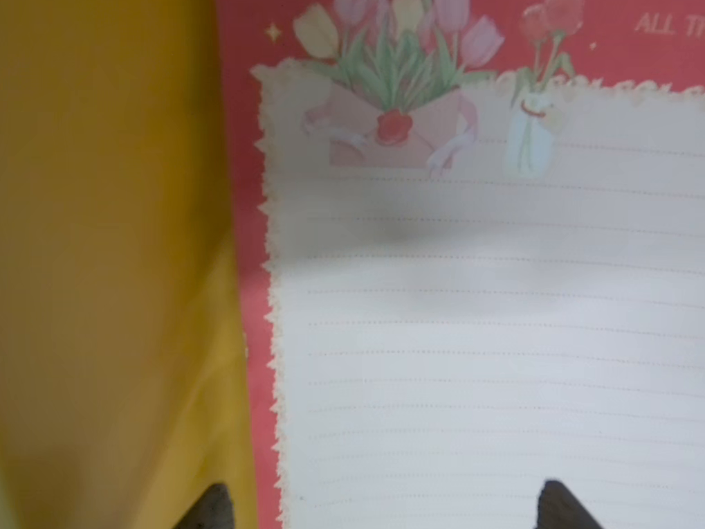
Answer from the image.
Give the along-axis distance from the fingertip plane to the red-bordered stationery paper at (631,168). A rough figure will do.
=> 4 centimeters.
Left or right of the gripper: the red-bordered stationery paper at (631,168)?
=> Right.
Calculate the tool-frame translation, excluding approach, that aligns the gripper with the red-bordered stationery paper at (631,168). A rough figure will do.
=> Right: 6 centimeters; up: 5 centimeters.
